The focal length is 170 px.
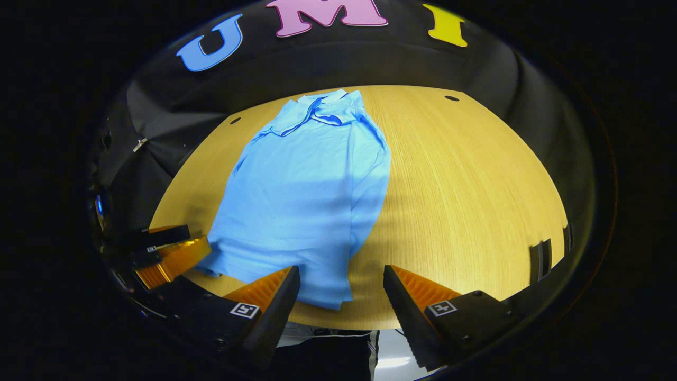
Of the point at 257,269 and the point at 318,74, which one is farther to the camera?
the point at 318,74

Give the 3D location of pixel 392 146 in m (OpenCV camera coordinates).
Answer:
(0.097, -0.100, 0.287)

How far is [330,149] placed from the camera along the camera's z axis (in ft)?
0.992

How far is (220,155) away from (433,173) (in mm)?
529

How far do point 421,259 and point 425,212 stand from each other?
6.8cm

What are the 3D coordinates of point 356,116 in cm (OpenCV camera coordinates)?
(3.9, -19.7, 34.1)

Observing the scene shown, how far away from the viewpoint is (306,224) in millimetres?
214

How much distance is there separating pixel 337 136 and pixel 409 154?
14.8cm

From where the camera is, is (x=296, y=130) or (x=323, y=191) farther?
(x=296, y=130)

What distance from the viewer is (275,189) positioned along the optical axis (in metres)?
0.261

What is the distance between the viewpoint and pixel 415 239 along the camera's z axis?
0.180 metres

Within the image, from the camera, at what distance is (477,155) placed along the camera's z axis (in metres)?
0.239

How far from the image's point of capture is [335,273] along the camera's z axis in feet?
0.553

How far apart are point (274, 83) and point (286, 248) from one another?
27.53 inches

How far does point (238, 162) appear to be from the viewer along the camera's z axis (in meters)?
0.318

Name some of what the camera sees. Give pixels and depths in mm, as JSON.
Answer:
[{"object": "light blue shirt", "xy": [307, 196], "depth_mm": 243}, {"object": "yellow wooden table", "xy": [466, 201], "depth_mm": 193}]

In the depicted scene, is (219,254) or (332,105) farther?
(332,105)

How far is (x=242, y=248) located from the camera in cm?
20.0
